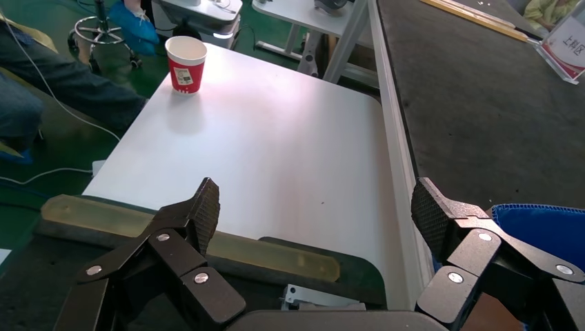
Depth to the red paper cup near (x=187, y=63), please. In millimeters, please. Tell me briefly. It's about 641 mm away.
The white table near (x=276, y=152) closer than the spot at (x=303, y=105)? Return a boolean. true
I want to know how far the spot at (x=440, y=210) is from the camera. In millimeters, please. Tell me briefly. The camera is 121 mm from the spot at (x=440, y=210).
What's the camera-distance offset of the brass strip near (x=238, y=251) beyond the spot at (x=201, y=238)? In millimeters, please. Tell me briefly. My estimate is 338 mm.
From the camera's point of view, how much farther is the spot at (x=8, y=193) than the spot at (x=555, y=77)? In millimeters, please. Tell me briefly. 519 mm more distance.
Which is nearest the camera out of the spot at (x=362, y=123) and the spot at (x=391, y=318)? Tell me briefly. The spot at (x=391, y=318) is closer to the camera.
